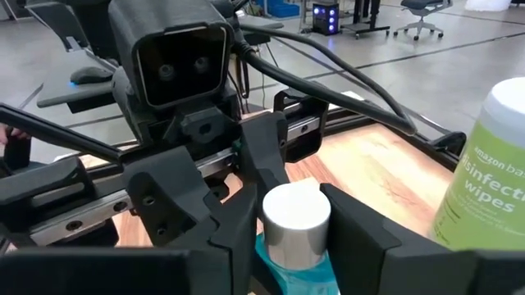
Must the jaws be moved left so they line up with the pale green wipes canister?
No
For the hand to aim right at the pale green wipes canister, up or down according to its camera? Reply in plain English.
In my own camera frame, to point at the pale green wipes canister I have to go down.
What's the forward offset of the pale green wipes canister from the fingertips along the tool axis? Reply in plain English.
The approach-axis offset between the TCP and the pale green wipes canister is 14.1 cm.
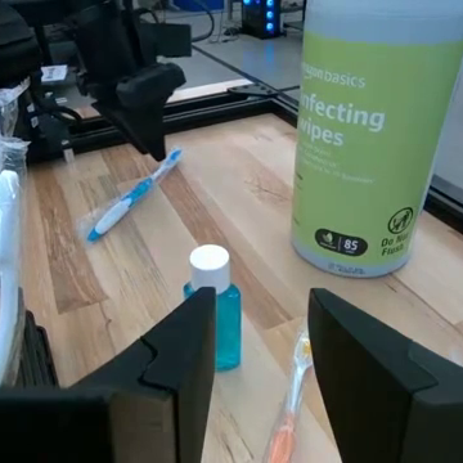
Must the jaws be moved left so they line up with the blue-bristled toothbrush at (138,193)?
Yes
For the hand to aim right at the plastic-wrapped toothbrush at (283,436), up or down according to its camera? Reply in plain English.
In my own camera frame, to point at the plastic-wrapped toothbrush at (283,436) I have to go down.
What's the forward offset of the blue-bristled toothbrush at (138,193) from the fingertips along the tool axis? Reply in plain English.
The approach-axis offset between the TCP and the blue-bristled toothbrush at (138,193) is 34.5 cm.
